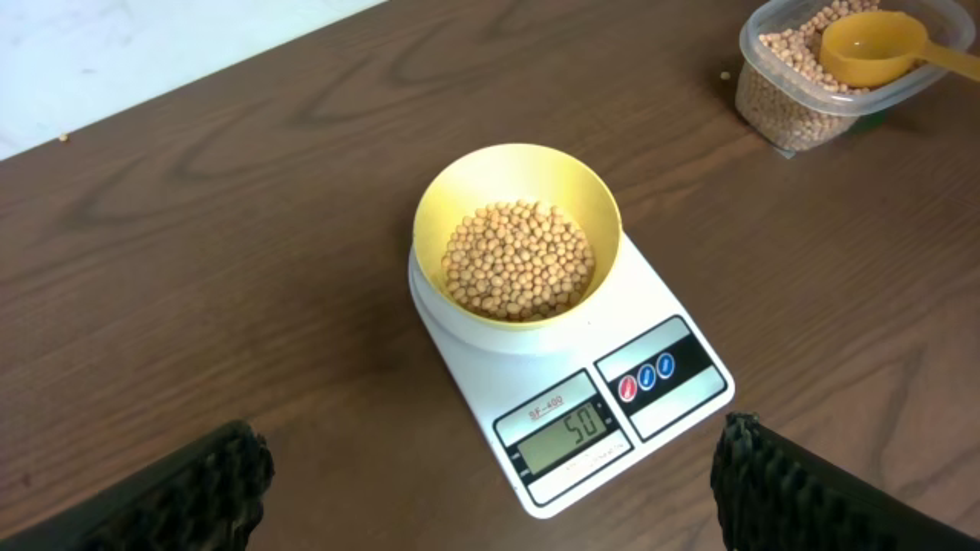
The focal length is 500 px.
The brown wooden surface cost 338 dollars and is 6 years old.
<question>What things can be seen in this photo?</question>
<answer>There is a white digital scale, a yellow bowl of round beans, a clear plastic container with more beans, a yellow scoop, a brown wooden surface and two black gripper fingers.</answer>
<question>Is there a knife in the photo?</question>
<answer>No, there is no knife in view.</answer>
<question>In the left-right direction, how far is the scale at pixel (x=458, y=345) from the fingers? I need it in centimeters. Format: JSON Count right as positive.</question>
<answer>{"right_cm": -2}</answer>
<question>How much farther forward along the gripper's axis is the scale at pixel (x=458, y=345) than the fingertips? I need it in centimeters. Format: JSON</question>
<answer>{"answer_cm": 20}</answer>
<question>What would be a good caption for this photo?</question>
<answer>A yellow bowl of dried beans sits on a white digital scale on a brown wooden surface.</answer>
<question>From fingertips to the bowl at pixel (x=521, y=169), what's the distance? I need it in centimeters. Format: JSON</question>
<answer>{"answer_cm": 25}</answer>
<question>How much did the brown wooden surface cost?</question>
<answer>338 dollars</answer>
